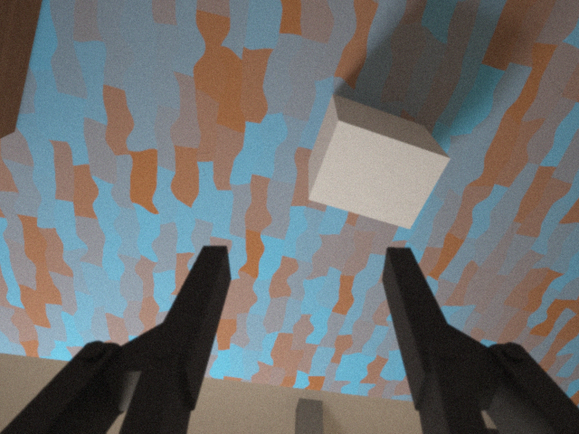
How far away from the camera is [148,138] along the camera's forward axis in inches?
8.14

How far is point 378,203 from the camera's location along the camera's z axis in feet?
0.555

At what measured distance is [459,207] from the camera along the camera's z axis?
21.9 centimetres

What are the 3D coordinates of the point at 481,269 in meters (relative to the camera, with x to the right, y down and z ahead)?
(0.133, 0.036, 0.244)

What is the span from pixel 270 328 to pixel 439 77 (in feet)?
0.680

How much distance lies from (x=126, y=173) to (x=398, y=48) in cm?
16.3

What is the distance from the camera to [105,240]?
0.804 feet

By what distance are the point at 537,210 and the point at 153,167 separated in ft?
0.763

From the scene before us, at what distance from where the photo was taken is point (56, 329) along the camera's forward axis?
0.959ft

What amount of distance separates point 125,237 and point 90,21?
0.123m

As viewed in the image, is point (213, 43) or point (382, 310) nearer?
point (213, 43)

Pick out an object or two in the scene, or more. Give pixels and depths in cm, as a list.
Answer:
- block [374, 163]: 15.9 cm

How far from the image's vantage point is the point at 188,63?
0.185m

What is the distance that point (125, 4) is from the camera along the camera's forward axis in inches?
6.81

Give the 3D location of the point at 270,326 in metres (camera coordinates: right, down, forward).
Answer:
(-0.014, 0.084, 0.282)

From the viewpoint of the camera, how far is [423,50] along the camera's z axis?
0.175 metres
